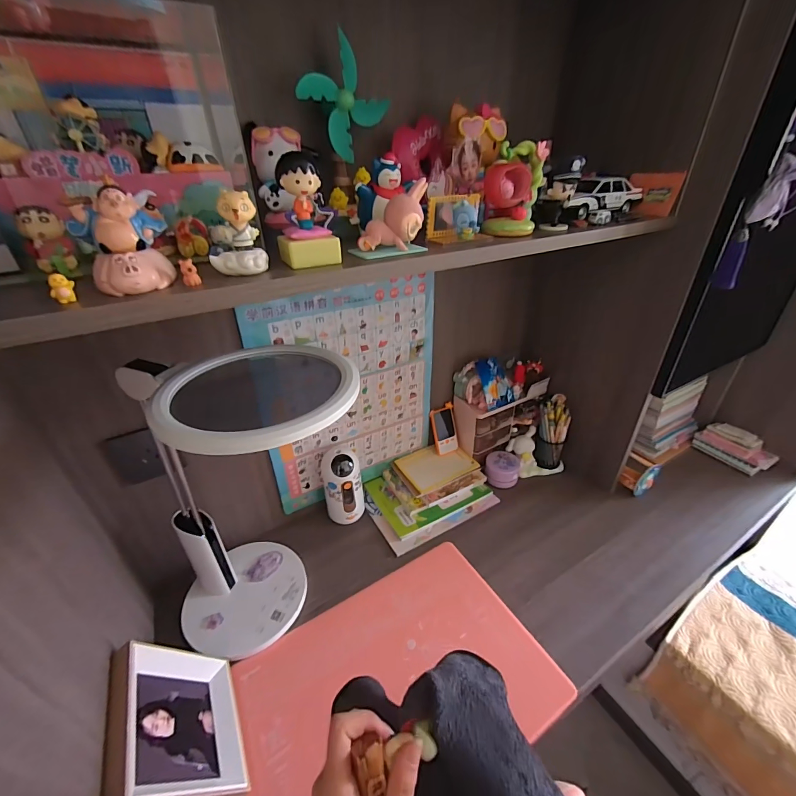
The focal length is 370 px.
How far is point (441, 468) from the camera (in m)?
0.909
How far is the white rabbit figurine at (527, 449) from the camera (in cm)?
94.1
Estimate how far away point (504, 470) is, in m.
0.904
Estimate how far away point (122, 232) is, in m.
0.274
